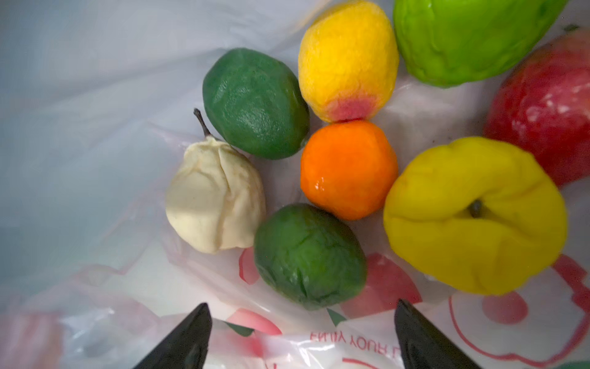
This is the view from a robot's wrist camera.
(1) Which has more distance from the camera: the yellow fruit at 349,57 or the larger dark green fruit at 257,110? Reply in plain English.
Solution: Measured from the camera, the farther of the larger dark green fruit at 257,110 and the yellow fruit at 349,57 is the larger dark green fruit.
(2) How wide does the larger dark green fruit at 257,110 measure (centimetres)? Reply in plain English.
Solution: The larger dark green fruit at 257,110 is approximately 8 cm in width.
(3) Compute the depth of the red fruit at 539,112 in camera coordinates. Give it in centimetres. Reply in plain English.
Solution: The photo places the red fruit at 539,112 at a depth of 9 cm.
